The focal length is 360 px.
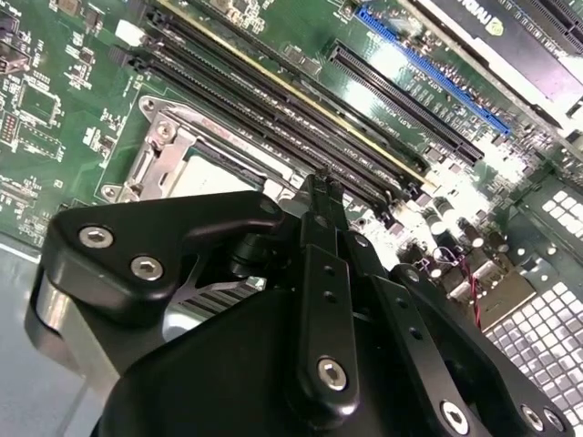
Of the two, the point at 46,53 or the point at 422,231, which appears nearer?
the point at 46,53

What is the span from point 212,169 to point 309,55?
0.071m

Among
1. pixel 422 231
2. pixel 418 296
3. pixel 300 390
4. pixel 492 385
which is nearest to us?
pixel 300 390

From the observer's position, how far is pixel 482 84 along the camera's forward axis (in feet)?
0.359

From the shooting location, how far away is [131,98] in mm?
170

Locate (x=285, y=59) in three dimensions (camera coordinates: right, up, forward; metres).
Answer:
(-0.002, 0.069, 0.160)

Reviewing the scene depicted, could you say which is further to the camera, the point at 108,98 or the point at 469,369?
the point at 108,98

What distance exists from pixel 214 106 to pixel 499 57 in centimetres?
11.7

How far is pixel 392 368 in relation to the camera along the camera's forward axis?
0.251 ft

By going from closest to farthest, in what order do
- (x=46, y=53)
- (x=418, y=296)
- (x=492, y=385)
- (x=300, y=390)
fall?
(x=300, y=390), (x=492, y=385), (x=418, y=296), (x=46, y=53)

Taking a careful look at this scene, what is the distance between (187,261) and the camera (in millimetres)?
92

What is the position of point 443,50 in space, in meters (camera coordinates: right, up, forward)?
(0.046, 0.049, 0.106)

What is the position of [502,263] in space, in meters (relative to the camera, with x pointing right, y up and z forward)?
(0.122, -0.027, 0.205)

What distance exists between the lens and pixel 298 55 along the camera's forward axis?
15.9cm

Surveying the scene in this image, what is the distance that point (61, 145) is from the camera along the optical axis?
18.2 cm

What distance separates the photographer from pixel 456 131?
0.578 ft

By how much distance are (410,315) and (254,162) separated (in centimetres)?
12.0

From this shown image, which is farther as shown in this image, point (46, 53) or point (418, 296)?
point (46, 53)

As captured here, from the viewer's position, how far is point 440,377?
7.2cm

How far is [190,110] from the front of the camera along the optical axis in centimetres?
17.1

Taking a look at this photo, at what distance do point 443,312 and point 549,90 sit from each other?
69 mm

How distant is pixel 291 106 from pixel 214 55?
0.040 meters

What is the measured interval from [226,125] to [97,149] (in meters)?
0.068
